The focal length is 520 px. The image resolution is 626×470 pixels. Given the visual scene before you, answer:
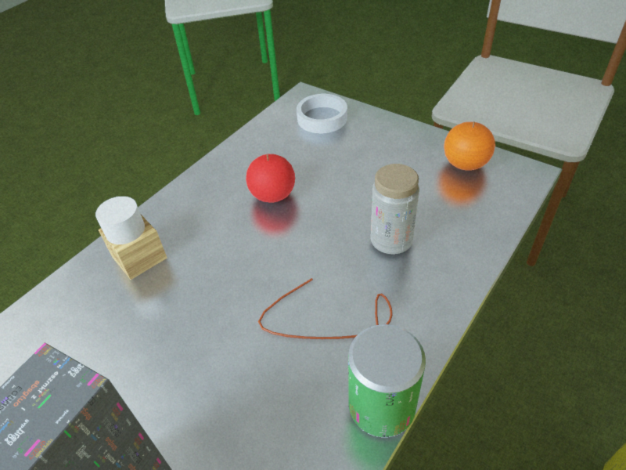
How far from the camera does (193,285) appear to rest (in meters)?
0.712

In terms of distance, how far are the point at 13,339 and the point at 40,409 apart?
366 millimetres

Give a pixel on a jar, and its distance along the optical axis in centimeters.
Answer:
(394, 207), 66.0 centimeters

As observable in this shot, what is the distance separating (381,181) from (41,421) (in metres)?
0.450

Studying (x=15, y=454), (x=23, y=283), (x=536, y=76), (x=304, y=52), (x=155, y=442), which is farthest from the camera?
(x=304, y=52)

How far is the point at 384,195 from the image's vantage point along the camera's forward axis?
2.149ft

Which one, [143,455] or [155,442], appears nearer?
[143,455]

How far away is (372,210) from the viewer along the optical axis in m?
0.695

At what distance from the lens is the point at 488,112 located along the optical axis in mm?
1529

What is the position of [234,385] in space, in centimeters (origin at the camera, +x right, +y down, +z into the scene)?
(-9.2, 17.5, 60.7)

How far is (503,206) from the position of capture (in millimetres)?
785

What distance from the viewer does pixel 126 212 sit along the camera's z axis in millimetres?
677

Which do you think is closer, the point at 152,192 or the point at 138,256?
the point at 138,256

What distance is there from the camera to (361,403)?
51.7cm

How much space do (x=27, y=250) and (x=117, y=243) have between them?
1.421 m

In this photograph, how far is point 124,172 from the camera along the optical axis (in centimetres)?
215.9

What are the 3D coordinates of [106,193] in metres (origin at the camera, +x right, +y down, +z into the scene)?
(-0.820, -0.163, 2.073)

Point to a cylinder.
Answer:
[120,220]

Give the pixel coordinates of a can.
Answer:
[384, 379]

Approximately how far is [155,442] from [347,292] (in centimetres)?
29.0
